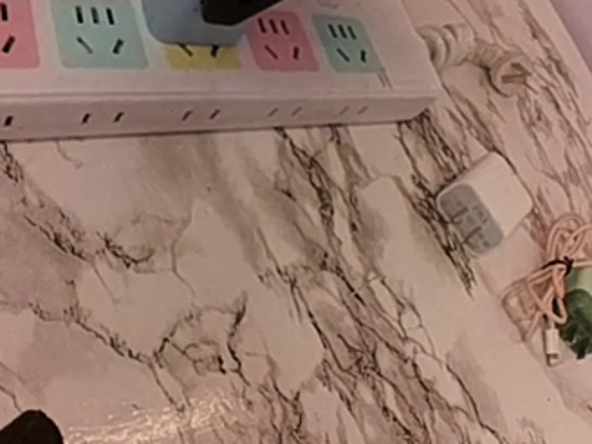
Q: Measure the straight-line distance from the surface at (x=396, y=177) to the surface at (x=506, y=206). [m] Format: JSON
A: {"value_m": 0.061}
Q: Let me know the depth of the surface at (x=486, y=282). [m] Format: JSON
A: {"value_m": 0.326}
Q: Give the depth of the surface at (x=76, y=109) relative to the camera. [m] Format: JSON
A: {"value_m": 0.202}
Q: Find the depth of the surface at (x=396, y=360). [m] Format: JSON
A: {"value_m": 0.270}
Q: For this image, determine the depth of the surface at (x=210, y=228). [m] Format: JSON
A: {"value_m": 0.244}
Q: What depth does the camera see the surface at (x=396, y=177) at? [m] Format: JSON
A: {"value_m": 0.318}
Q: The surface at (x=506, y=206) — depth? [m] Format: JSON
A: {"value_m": 0.316}
